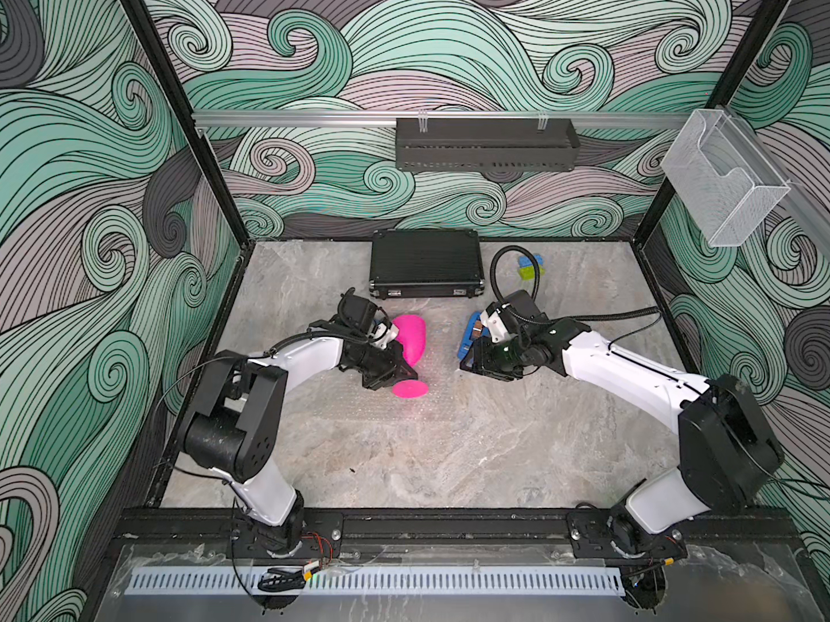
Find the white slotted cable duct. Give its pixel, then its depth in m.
(326, 581), 0.711 m
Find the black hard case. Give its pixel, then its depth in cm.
(397, 269), 110.7 cm
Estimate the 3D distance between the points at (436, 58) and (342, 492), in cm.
90.4
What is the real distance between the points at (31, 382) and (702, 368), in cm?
131.2
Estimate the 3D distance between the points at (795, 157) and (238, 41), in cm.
109.8
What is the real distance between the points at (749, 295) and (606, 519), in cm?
54.3
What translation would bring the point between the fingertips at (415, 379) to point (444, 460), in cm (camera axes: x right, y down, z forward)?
6.0, 15.2, -4.8
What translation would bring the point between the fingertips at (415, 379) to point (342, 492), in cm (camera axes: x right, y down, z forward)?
-13.8, 19.6, -8.5
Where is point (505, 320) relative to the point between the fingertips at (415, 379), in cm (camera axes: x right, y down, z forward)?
15.8, -14.4, -17.2
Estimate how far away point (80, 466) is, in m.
0.687
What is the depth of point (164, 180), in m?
0.911
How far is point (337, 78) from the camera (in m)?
0.921
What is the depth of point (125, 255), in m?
0.793
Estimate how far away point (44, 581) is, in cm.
61.8
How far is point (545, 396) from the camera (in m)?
0.926
